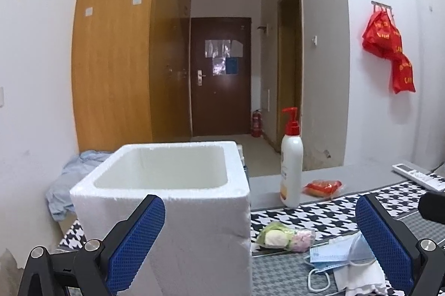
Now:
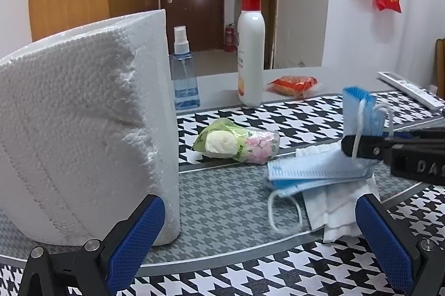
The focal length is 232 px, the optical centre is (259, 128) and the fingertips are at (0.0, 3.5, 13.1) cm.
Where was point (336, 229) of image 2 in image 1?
[353, 290]
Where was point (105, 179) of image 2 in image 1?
[219, 264]
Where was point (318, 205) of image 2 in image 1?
[342, 276]
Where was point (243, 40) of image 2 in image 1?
[286, 158]
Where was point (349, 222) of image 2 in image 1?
[362, 285]
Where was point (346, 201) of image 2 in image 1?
[360, 272]
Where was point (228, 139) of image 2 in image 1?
[281, 236]
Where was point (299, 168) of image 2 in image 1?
[330, 253]
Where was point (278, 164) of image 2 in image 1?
[317, 251]
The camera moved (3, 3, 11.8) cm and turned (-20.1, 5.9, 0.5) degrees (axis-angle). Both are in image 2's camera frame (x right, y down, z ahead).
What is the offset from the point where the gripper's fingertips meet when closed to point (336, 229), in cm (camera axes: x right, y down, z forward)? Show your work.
Match in image 1: (353, 290)
Lens distortion: too large to triangulate
Depth by eye: about 16.7 cm
Right of the camera: about 6.2 cm
Down from the camera: about 8.2 cm
Offset = (right, down, depth) - fingertips = (6.2, 8.2, 16.7) - (0.0, 3.5, 13.1) = (6.2, 4.7, 3.6) cm
Would closing now pinch that exact spot? no
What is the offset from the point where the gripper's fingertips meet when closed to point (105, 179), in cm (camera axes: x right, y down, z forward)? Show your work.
Match in image 1: (219, 264)
Lens distortion: too large to triangulate
Depth by eye: about 11.1 cm
Right of the camera: about -9.0 cm
Down from the camera: about 3.0 cm
Offset = (right, down, depth) - fingertips = (-9.0, 3.0, 11.1) - (0.0, 3.5, 13.1) = (-9.0, -0.5, -2.0) cm
Would closing now pinch that exact spot? no
